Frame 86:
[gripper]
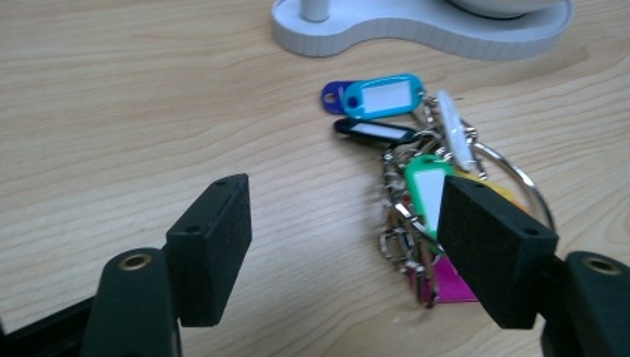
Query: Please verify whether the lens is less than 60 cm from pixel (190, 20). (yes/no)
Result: Yes.
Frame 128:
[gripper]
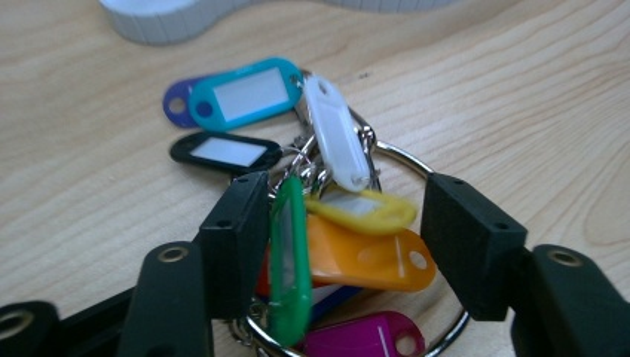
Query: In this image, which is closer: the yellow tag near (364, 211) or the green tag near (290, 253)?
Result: The green tag, by the look of it.
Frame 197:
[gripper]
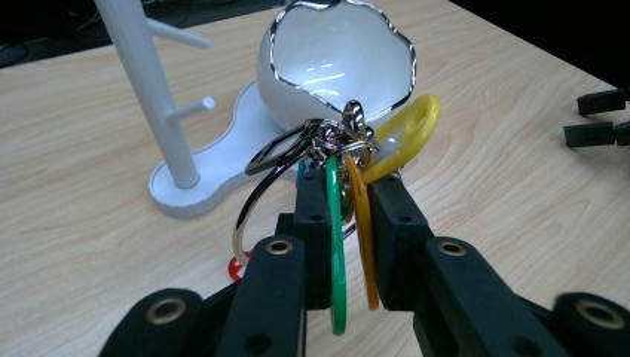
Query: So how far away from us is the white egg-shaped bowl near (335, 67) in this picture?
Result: It's about 33.3 cm away.
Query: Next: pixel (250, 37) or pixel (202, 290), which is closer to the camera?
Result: pixel (202, 290)
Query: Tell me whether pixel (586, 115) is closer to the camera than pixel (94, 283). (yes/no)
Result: No.
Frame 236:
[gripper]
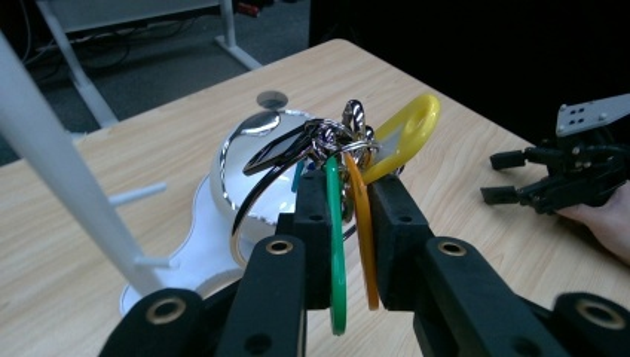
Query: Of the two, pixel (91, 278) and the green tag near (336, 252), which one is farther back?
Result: I'd go with pixel (91, 278).
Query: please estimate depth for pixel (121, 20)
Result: 142.5 cm, roughly.
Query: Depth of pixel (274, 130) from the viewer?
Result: Around 30.3 cm.
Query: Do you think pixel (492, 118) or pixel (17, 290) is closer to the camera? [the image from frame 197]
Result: Pixel (17, 290) is the nearer one.
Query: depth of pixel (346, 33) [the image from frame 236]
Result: The depth is 135.6 cm.
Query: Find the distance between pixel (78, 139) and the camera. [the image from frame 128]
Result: 13.4 cm from the camera.
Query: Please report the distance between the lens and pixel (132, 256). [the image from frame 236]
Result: Maybe 22.6 cm.
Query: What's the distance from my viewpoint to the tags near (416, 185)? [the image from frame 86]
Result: About 14.0 cm.
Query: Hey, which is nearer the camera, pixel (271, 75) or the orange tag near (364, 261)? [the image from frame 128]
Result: The nearer one is the orange tag near (364, 261).
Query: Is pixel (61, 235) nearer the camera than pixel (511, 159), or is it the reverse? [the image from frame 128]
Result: It looks like pixel (61, 235) is nearer.
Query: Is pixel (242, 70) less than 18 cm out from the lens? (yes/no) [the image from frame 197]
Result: No.
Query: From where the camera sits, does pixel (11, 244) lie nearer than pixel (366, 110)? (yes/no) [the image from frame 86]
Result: Yes.
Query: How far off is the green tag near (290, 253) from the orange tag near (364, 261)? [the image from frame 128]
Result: Looks like 2.8 cm.
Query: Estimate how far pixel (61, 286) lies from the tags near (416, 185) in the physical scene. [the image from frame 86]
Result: It's about 15.2 cm.
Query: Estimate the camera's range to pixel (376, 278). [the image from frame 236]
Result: The depth is 9.1 cm.
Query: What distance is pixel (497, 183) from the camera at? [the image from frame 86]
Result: Depth: 17.2 cm.
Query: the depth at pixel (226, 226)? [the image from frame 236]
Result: That's 33.9 cm.
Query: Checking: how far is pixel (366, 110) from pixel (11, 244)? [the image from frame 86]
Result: It's about 17.9 cm.
